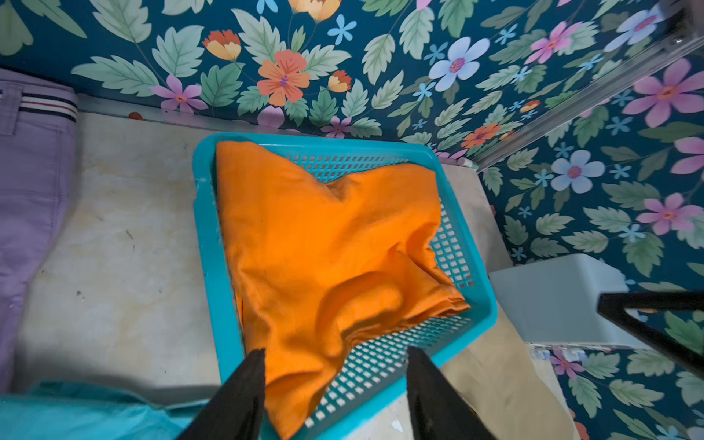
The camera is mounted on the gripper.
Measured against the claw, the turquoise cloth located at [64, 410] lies left.
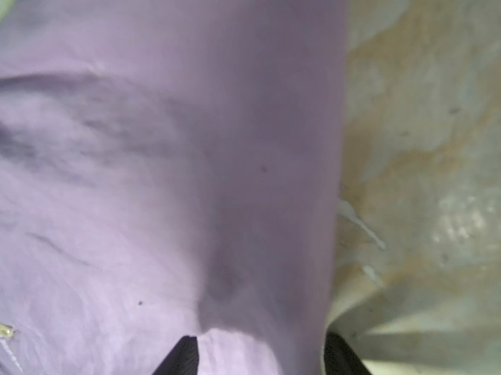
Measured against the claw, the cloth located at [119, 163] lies left.
